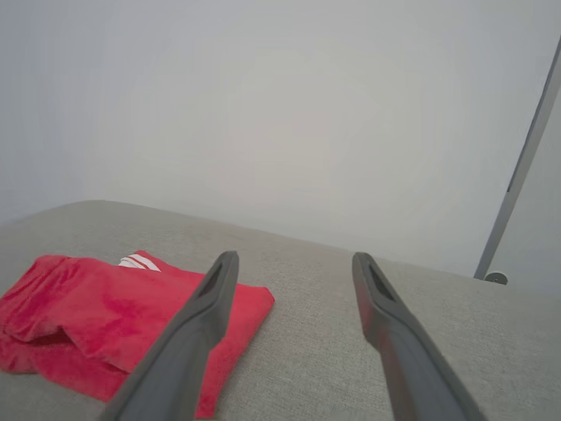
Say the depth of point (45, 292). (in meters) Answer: approximately 0.243 meters
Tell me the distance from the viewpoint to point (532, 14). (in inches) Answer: approximately 15.1 inches
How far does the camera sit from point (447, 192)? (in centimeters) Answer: approximately 52.6 centimeters
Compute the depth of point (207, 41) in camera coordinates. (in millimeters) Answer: approximately 553 millimeters
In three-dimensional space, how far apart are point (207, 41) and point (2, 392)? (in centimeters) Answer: approximately 58.0 centimeters
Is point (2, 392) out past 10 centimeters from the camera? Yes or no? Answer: yes
